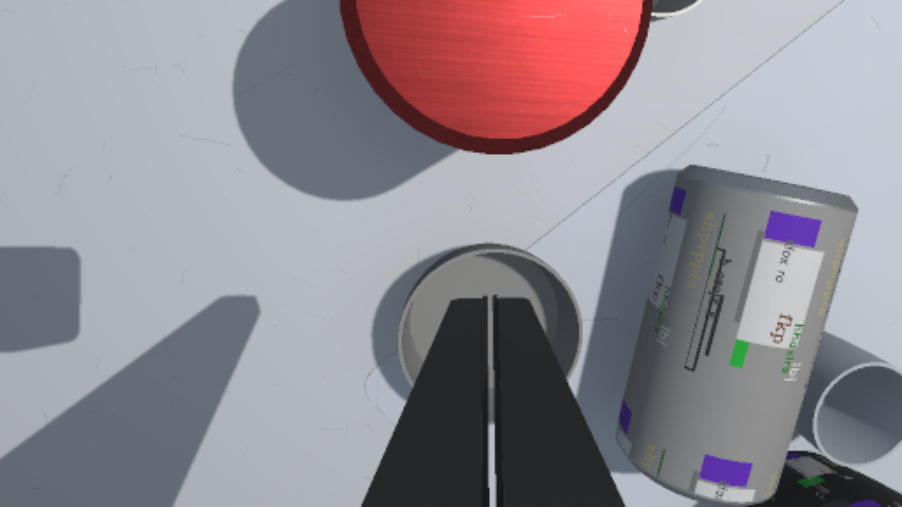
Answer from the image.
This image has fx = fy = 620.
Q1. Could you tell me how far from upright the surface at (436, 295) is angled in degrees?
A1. 90 degrees

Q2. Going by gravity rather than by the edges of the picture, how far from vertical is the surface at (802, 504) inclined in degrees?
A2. 9 degrees

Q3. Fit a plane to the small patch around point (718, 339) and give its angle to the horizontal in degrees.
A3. 35 degrees

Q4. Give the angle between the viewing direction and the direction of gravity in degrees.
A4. 14 degrees

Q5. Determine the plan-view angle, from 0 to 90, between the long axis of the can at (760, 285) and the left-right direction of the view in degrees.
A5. 80 degrees

